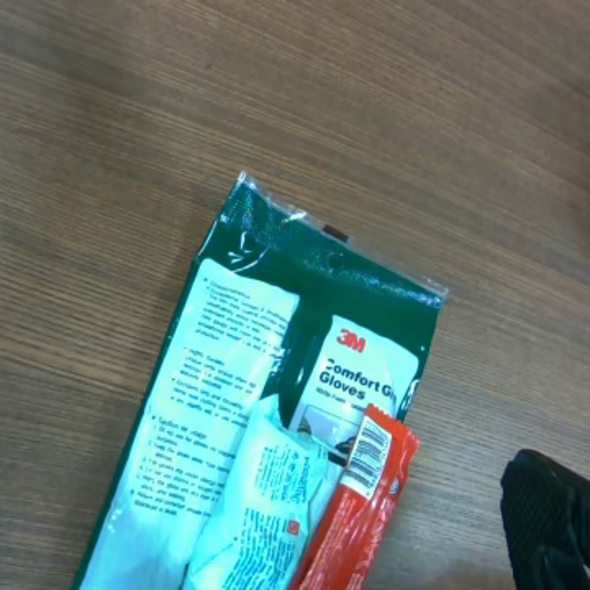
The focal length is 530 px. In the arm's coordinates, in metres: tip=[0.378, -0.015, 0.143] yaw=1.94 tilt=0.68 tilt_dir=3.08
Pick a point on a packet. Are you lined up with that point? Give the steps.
Packet: at (340, 558)
Spot straight below the gripper: (113, 421)
Gap right in the image ≈ 0.101 m
Gap up in the image ≈ -0.061 m
Image right, in the arm's axes = (cos(yaw), sin(yaw)) = (cos(1.94), sin(1.94)) = (-0.361, 0.933)
Image up, in the arm's axes = (-sin(yaw), cos(yaw)) = (-0.933, -0.361)
Move = gap right · image right + gap up · image up = 0.101 · (-0.361, 0.933) + (-0.061) · (-0.933, -0.361) = (0.020, 0.116) m
Goal = tip + move = (0.378, -0.015) + (0.020, 0.116) = (0.398, 0.101) m
Distance to move = √(0.020² + 0.116²) = 0.118 m
Lined up (within 0.02 m)? 0.118 ≥ 0.02, so no
